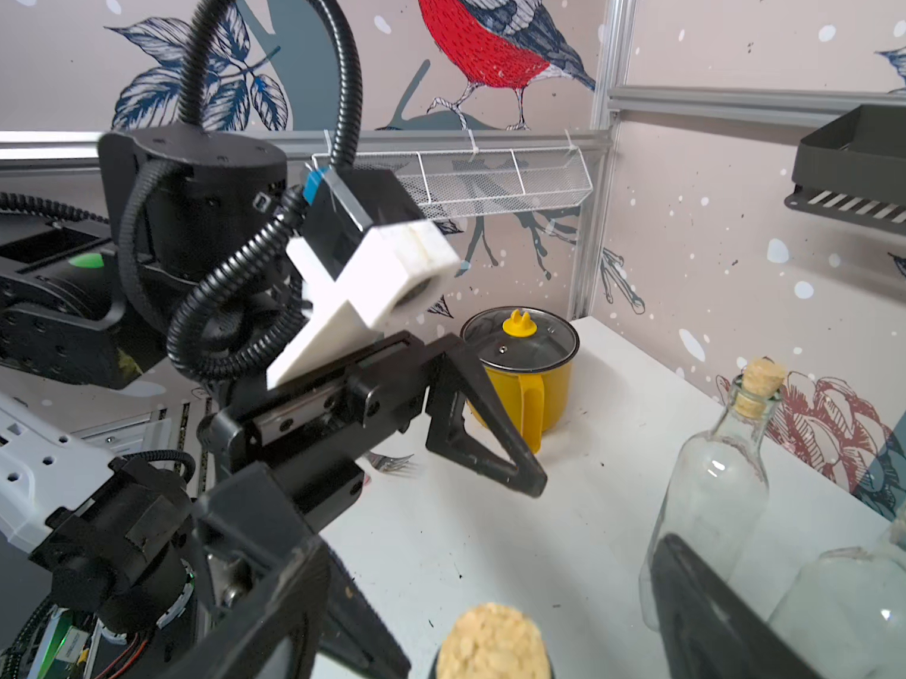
camera to the cork distance pls
Measure in centimetres.
8
